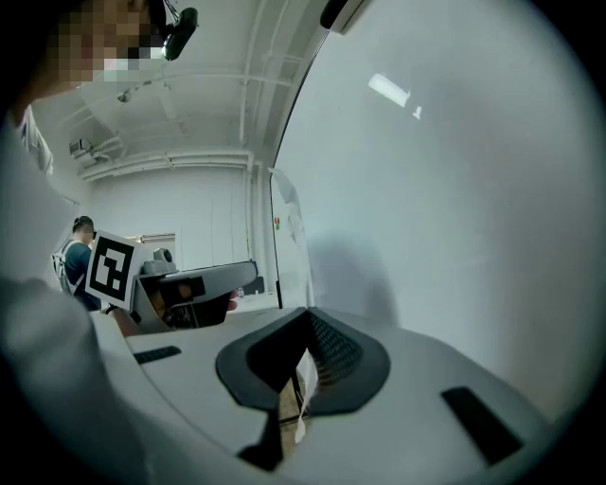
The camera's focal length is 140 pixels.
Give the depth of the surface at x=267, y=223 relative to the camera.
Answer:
2237 millimetres
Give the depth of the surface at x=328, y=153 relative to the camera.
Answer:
203 millimetres
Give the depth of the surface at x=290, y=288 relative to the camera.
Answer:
505 millimetres
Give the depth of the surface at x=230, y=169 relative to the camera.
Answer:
2216 millimetres
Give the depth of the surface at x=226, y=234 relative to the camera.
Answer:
2024 millimetres
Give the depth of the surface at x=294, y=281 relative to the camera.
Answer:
443 millimetres
